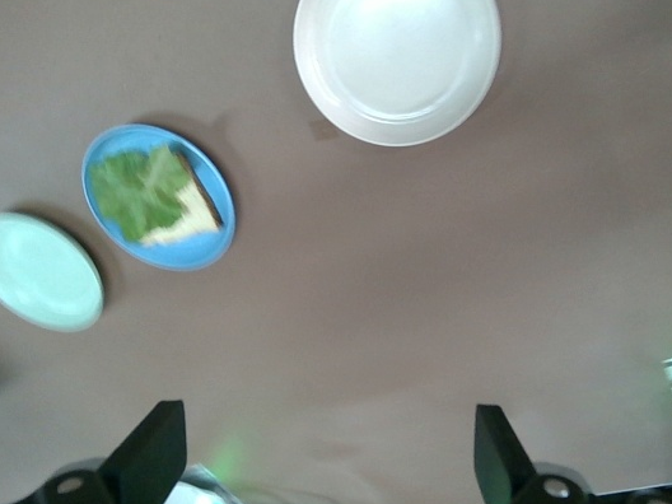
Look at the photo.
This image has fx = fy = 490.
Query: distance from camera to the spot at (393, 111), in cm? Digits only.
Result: 51.8
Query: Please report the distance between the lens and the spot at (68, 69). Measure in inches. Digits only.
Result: 23.0
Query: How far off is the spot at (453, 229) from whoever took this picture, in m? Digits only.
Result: 0.590
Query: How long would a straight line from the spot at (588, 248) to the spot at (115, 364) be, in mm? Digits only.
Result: 768
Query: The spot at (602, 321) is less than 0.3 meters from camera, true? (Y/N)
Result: N
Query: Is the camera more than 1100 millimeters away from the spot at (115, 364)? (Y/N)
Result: N
